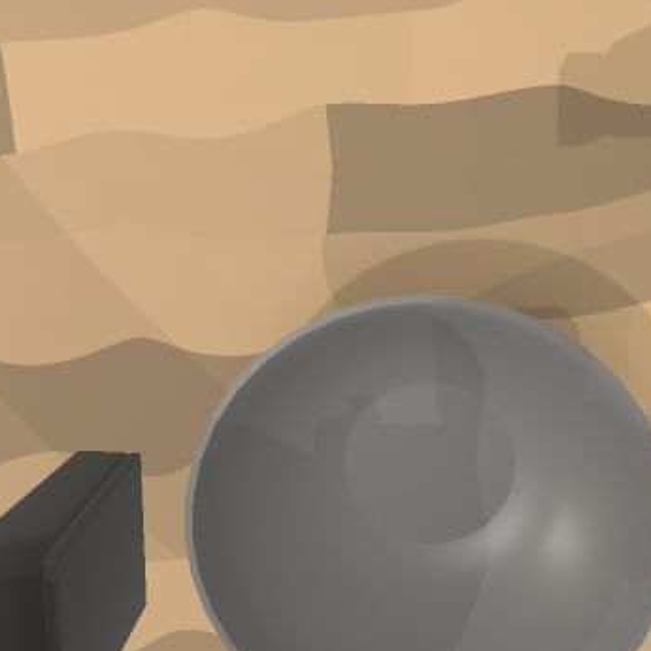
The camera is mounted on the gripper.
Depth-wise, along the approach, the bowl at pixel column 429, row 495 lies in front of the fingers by 25 cm.
